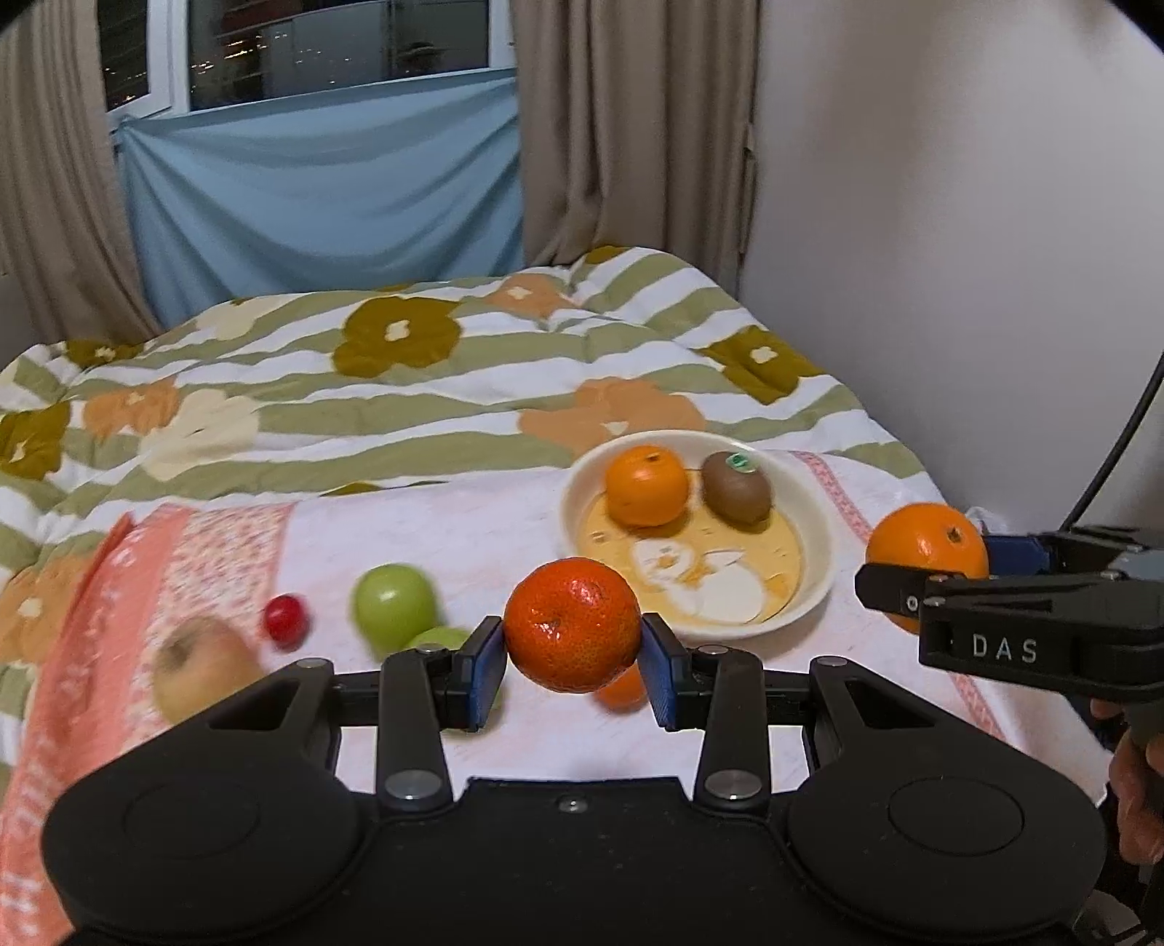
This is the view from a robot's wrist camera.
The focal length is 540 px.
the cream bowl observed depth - 12.8 inches.
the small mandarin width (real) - 1.4 inches.
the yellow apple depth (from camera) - 8.9 inches.
